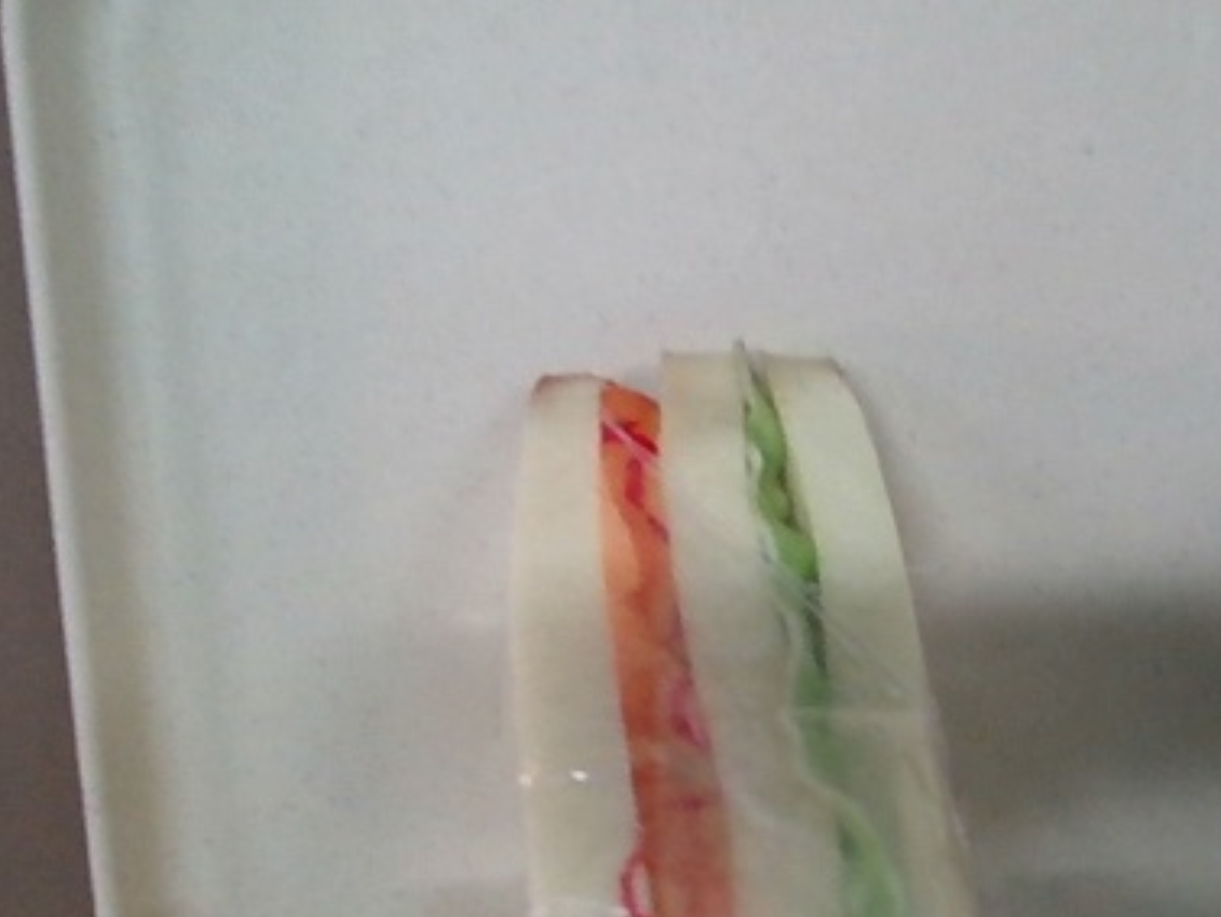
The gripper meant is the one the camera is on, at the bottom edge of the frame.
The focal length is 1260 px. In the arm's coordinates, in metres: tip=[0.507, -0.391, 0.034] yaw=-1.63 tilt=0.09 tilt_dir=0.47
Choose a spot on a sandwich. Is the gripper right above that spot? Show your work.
Sandwich: pixel (740, 814)
Going straight down, the gripper lands at: (664, 907)
Gap right in the picture ~ 0.011 m
Gap up in the picture ~ 0.022 m
Picture right, in the arm's axes = (cos(yaw), sin(yaw)) = (cos(-1.63), sin(-1.63)) = (-0.059, -0.998)
Picture up, in the arm's axes = (-sin(yaw), cos(yaw)) = (0.998, -0.059)
Move = gap right * picture right + gap up * picture up = 0.011 * (-0.059, -0.998) + 0.022 * (0.998, -0.059) = (0.021, -0.012) m
Goal = tip + move = (0.507, -0.391) + (0.021, -0.012) = (0.528, -0.403) m
Distance to move = sqrt(0.021**2 + (-0.012)**2) = 0.024 m
Lined up (within 0.02 m)? 0.024 >= 0.02, so no
